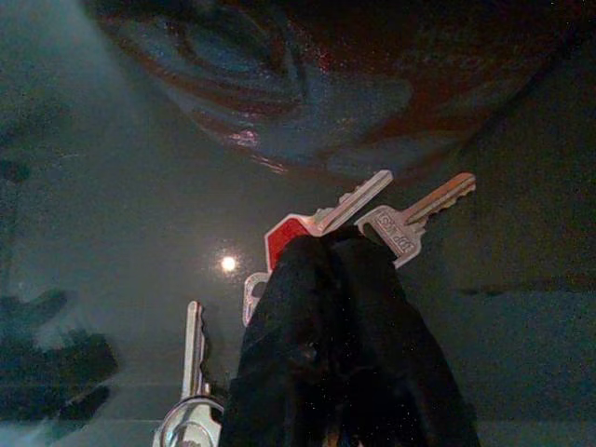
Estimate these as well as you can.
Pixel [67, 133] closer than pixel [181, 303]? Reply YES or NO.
NO.
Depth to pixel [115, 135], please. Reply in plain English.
14.2 centimeters from the camera.
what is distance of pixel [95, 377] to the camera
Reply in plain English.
Maybe 12.4 centimeters.
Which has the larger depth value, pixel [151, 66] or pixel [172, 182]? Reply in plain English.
Pixel [151, 66] is farther.
